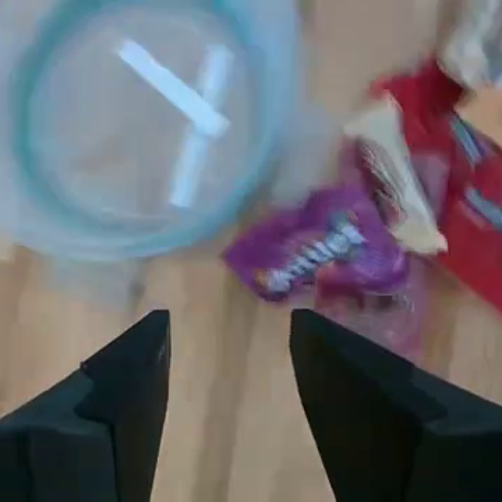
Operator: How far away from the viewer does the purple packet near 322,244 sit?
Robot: 229mm
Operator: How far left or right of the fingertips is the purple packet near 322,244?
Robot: 55mm right
